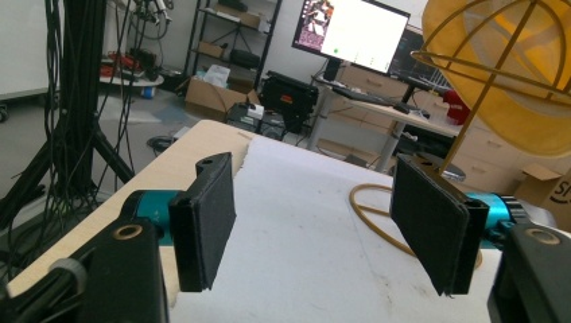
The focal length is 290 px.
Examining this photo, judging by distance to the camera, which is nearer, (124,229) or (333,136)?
(124,229)

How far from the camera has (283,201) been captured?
309mm

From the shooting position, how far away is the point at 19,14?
1.64 meters

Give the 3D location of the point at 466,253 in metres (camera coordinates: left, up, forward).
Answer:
(-0.045, -0.023, 0.073)

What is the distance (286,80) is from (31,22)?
1.77 meters

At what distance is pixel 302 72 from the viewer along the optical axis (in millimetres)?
3152

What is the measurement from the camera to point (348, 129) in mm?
2082

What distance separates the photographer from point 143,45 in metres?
2.98

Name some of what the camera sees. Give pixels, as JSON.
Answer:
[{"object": "wire dome", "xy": [498, 63]}]

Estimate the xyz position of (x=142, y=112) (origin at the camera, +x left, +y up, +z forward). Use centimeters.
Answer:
(112.1, 38.5, 227.2)

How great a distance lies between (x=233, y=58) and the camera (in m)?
2.98

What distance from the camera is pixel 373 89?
264.2 cm

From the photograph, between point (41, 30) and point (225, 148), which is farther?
point (41, 30)

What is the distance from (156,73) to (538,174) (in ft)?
11.90

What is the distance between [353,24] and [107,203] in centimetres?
173.1

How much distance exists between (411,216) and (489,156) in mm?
3363

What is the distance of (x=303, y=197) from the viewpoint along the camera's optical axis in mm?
332

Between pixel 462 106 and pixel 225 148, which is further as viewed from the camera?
pixel 462 106
